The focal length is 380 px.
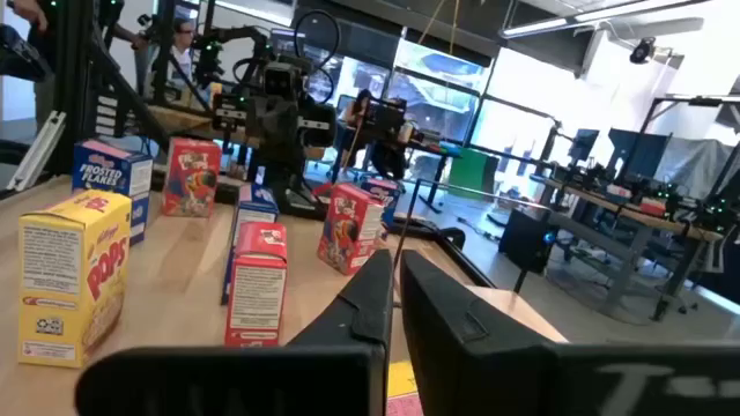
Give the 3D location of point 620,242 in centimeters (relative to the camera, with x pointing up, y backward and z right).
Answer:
(-33.2, -337.7, 227.8)

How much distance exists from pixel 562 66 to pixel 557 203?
2078 mm

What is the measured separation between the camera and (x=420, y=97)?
463.6 centimetres

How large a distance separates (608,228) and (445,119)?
2201mm

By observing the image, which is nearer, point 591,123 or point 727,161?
point 727,161

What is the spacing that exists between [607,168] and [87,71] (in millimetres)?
4024

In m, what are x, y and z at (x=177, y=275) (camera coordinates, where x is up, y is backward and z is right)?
(-0.083, -0.443, -0.227)

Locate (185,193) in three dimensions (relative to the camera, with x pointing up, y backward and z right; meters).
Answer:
(0.019, -0.603, -0.296)

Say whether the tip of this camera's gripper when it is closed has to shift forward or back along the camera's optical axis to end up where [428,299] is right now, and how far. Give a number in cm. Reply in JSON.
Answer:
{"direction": "back", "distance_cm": 3.5}

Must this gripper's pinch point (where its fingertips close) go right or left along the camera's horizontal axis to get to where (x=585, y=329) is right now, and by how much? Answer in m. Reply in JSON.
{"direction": "right", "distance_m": 1.514}

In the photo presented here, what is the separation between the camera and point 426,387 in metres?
0.079

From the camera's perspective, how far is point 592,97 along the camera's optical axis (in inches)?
180.37

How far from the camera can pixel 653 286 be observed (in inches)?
133.76

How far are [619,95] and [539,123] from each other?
2.950 ft

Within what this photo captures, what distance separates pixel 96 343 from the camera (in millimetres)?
304

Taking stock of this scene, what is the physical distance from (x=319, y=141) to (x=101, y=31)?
0.456 m

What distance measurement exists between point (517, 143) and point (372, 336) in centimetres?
525.5

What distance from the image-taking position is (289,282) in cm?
50.1

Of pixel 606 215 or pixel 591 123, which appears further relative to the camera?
pixel 591 123

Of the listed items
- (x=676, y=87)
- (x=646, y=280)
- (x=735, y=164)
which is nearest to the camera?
(x=735, y=164)

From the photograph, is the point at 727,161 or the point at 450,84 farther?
the point at 450,84

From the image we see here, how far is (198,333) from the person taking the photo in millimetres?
360

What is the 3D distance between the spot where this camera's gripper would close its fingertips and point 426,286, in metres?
0.029

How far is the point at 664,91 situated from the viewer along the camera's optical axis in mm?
3999

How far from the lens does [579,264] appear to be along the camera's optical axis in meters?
3.953

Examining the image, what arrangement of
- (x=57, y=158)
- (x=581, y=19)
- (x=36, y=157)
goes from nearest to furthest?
(x=36, y=157) → (x=57, y=158) → (x=581, y=19)

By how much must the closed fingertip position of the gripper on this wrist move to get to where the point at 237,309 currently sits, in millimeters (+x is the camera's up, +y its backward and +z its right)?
(-59, -172, -109)
